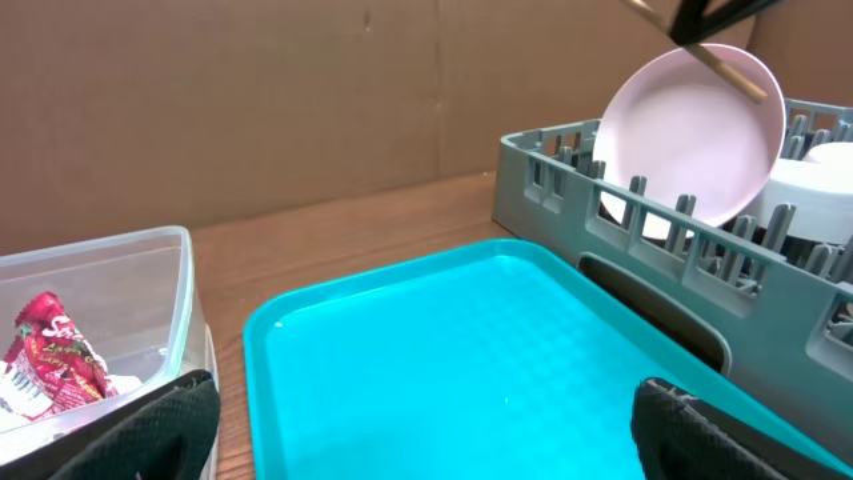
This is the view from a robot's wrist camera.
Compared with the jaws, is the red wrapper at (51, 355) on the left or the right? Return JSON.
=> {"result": "left"}
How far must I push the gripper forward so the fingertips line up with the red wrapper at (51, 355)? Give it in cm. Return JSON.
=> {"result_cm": 11.8}
